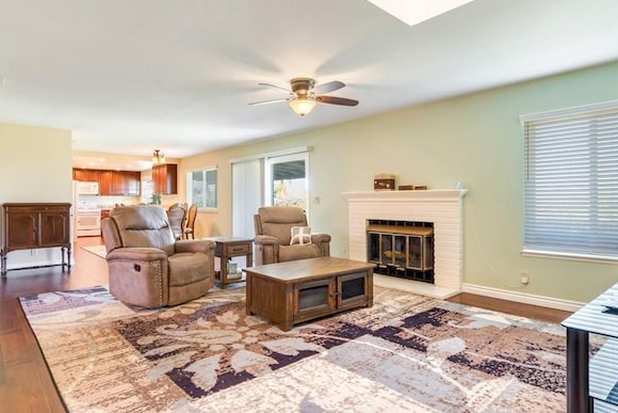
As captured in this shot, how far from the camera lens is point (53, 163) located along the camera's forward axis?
19.7 ft

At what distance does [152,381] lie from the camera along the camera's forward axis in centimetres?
217

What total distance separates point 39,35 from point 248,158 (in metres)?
5.12

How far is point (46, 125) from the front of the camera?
19.0 ft

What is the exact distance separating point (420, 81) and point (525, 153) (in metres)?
1.36

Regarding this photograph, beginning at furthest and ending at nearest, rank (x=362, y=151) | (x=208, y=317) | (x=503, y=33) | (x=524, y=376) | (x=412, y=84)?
(x=362, y=151) → (x=412, y=84) → (x=208, y=317) → (x=503, y=33) → (x=524, y=376)

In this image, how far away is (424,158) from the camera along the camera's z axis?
4.89m

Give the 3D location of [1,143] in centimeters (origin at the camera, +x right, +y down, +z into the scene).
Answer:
(-480, -98, 557)

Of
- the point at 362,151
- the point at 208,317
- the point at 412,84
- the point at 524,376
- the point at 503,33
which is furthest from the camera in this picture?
the point at 362,151

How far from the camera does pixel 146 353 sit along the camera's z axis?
256 cm

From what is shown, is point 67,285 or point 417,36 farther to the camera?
point 67,285

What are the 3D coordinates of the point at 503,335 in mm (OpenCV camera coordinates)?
(1543, 1025, 2975)

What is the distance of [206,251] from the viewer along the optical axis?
4157 mm

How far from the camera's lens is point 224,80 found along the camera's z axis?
375 cm

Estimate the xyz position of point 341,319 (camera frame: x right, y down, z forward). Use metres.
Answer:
(0.29, 1.02, 3.32)

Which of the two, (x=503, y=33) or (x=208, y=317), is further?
(x=208, y=317)

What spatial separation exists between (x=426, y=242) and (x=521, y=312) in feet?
4.45

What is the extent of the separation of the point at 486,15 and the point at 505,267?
2.73m

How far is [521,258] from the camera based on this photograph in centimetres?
405

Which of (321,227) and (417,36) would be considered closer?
(417,36)

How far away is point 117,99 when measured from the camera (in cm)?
439

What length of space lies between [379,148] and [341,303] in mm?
2749

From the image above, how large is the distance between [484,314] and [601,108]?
87.4 inches
